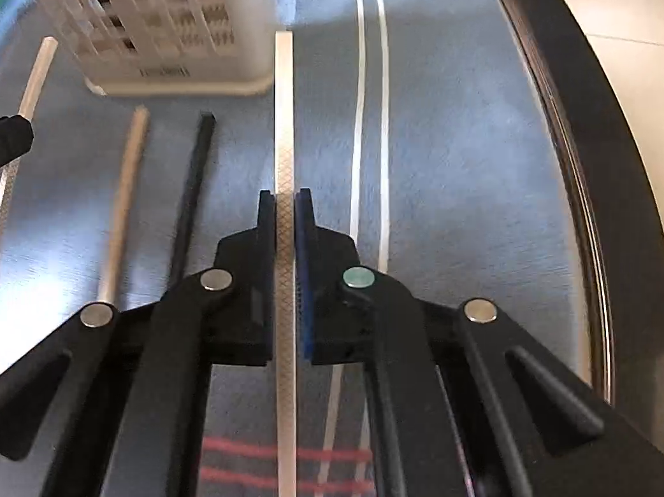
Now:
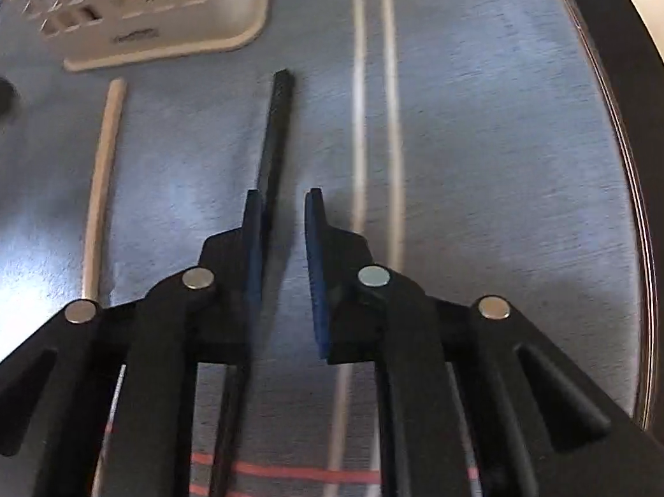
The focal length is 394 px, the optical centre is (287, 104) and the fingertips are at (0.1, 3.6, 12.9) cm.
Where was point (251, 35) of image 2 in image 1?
[267, 85]
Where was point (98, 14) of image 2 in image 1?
[135, 49]
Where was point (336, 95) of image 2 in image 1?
[337, 143]
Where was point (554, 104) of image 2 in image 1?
[516, 163]
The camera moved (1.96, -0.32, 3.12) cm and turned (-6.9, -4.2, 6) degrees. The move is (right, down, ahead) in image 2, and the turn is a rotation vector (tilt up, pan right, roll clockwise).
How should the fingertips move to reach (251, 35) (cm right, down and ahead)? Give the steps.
In image 1: (267, 85)
Lens distortion: small
With the camera's turn undone = (267, 85) rotated by (6.9, 4.2, -6) degrees = (291, 38)
Parallax in x = 291 - 251 = 40 px
Pixels from centre = 291 - 287 = 4 px
Depth = (focal length * move right - pixels from centre * move ahead) / parallax = (394 * 1.96 - 4 * 3.12) / 40 = (772.24 - 12.48) / 40 = 759.76 / 40 = 19.0 cm
Right of the camera = (x - centre x) * depth / focal length = (251 - 287) * 19.0 / 394 = -1.7 cm
Down from the camera = (y - centre y) * depth / focal length = (35 - 104) * 19.0 / 394 = -3.3 cm
Offset = (right, down, depth) - fingertips = (-1.7, -3.3, 19.0) - (0.1, 3.6, 12.9) = (-1.8, -6.9, 6.1) cm
If I closed now, would that point be between the fingertips? no
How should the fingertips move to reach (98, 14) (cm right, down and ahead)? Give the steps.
In image 1: (135, 49)
Lens distortion: too large to triangulate
Depth ≈ 17.8 cm
Right of the camera ≈ -9.5 cm
Down from the camera ≈ -4.5 cm
Offset = (right, down, depth) - fingertips = (-9.5, -4.5, 17.8) - (0.1, 3.6, 12.9) = (-9.6, -8.1, 4.9) cm
If I closed now, would that point be between the fingertips? no
